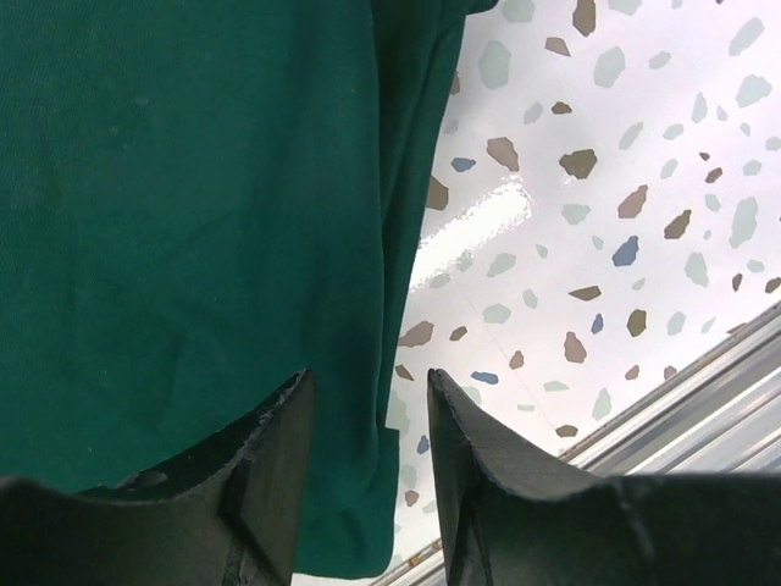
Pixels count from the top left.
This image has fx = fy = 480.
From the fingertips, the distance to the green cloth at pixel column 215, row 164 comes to 90 millimeters.
